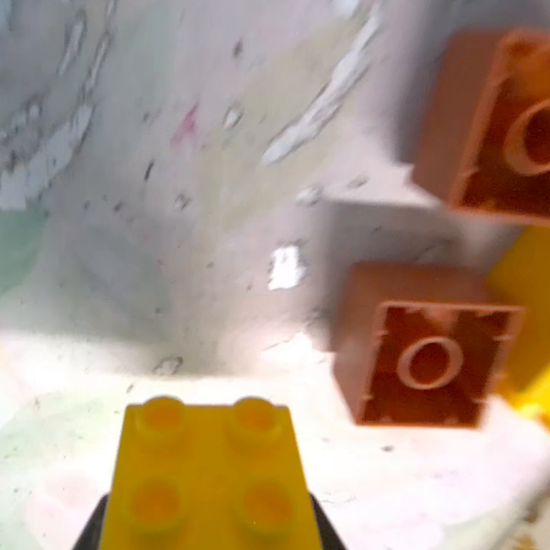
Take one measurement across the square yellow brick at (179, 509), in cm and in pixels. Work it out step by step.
Physical span ≈ 3.2 cm
Edge pixels: (107, 509), (313, 509)
Span in pixels = 313 − 107 = 206 px
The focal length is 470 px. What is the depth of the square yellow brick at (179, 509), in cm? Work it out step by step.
Distance = focal length × physical span ÷ span in pixels = 470 × 3.2 ÷ 206 = 7.3 cm
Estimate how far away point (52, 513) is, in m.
0.146
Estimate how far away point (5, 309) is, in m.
0.120
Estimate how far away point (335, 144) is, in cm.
10.9
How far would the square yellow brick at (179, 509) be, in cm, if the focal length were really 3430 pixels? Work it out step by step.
Distance = focal length × physical span ÷ span in pixels = 3430 × 3.2 ÷ 206 = 53.3 cm
